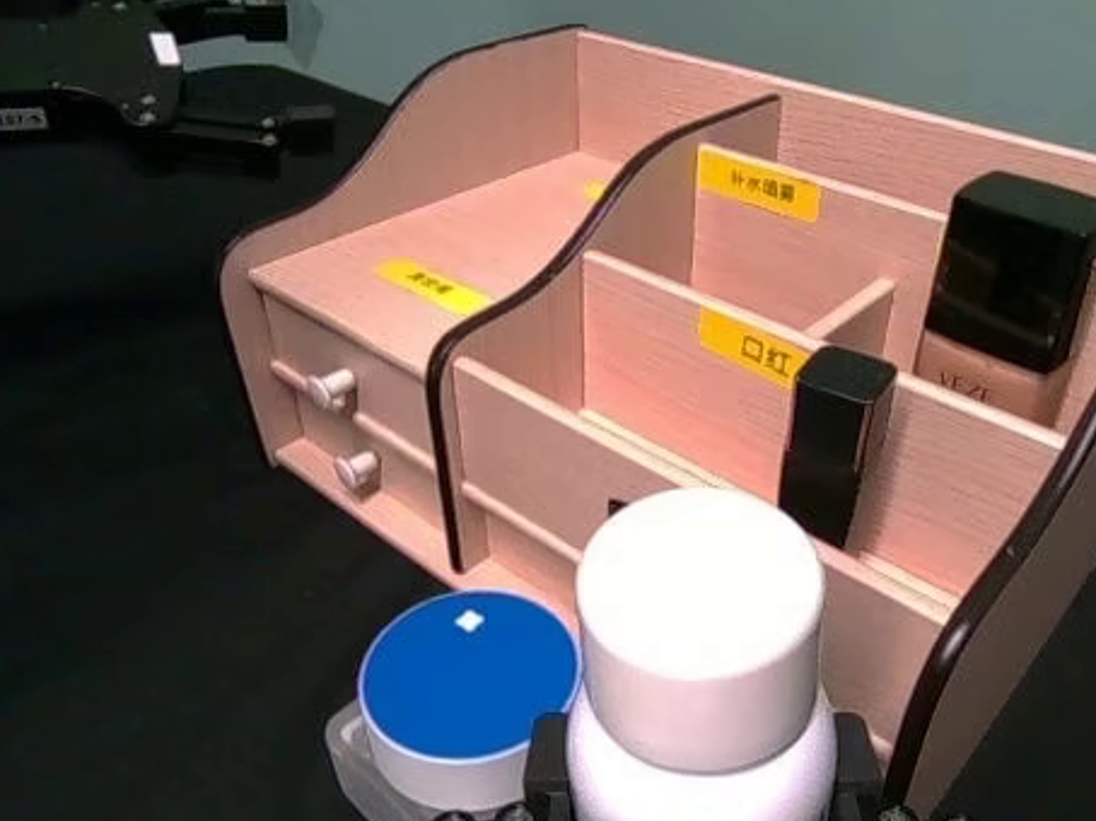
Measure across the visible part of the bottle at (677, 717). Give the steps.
Physical size ≈ 3.9 cm
Opposite edges: (571, 722), (832, 712)
Size in the image = √((832 - 571)² + (722 - 712)²) = 261 px
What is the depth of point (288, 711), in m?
0.284
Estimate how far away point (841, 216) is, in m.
0.305
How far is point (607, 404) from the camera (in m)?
0.329
